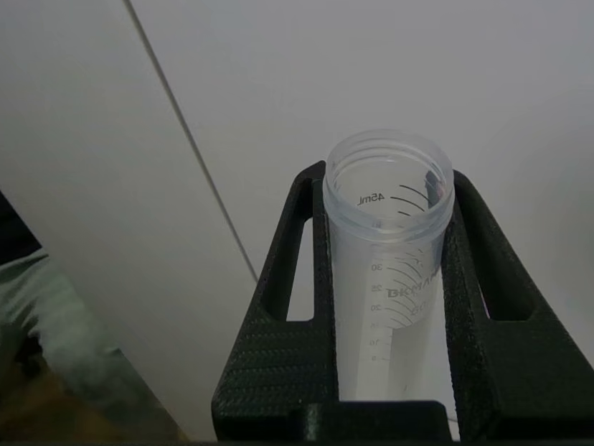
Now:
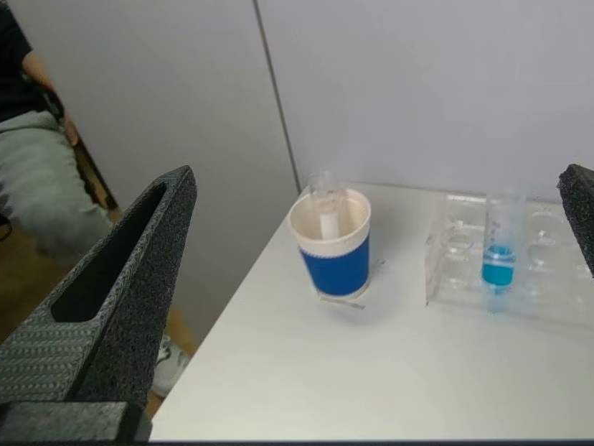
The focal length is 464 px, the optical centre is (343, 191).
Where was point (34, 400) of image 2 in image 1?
on the gripper
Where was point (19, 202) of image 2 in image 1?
[46, 343]
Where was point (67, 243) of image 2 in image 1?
[92, 388]
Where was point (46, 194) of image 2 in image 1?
[72, 334]
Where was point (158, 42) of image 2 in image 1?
[135, 234]
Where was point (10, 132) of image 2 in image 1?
[47, 259]
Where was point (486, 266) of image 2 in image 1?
out of view
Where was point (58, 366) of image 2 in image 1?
on the gripper
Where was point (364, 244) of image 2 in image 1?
out of view
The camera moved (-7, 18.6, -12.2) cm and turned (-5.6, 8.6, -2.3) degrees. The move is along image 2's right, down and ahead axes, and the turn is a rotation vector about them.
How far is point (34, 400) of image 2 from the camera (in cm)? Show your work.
In image 1: it moves with the camera, so can't triangulate
Depth by eye ~ 6.2 cm
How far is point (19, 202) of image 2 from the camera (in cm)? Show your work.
In image 1: (46, 343)
Lens distortion: small
Corrected for the turn = (46, 343) rotated by (5.6, -8.6, 2.3) degrees = (-59, 294)
Shift in y = 294 - 202 = 92 px
Pixels from centre = 294 - 191 = 103 px
Depth = (focal length * move down - pixels from centre * move ahead) / shift = (464 * 18.6 - 103 * (-12.2)) / 92 = (8630.4 - (-1256.6)) / 92 = 9887 / 92 = 107.5 cm
